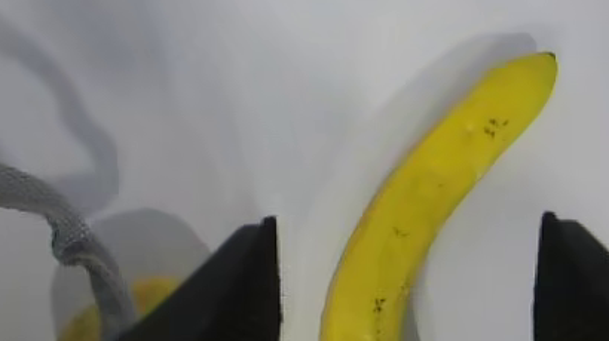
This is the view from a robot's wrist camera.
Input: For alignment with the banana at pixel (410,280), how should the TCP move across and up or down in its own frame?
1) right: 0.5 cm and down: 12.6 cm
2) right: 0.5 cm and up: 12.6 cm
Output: 1) right: 0.5 cm and down: 12.6 cm
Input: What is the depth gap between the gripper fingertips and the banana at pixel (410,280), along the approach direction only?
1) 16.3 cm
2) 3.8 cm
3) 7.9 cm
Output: 1) 16.3 cm
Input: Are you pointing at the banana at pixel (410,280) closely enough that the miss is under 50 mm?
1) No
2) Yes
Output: 1) No
